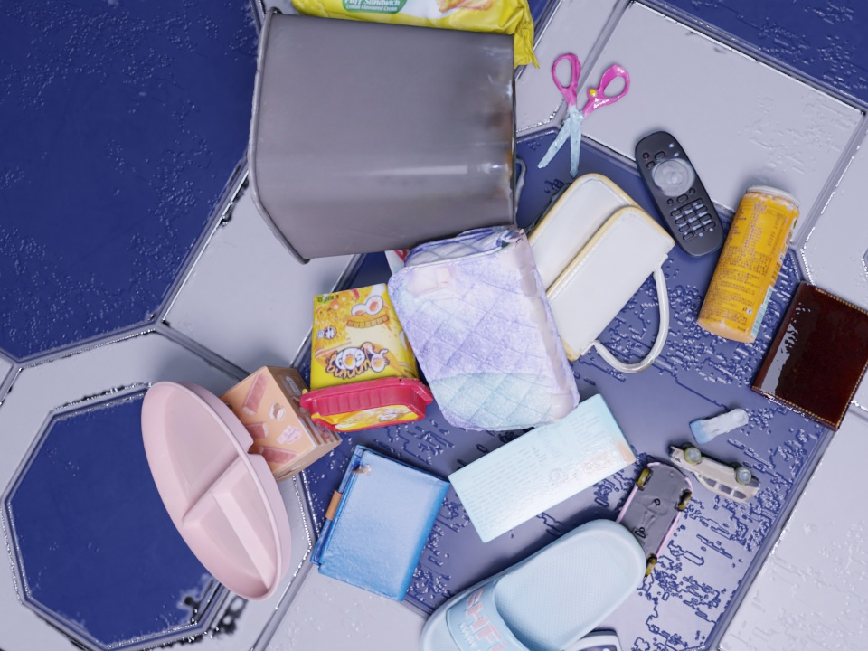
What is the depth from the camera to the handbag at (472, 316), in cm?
77.7
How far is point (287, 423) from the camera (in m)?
0.79
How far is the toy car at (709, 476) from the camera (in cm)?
80.7
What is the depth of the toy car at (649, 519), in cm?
81.2
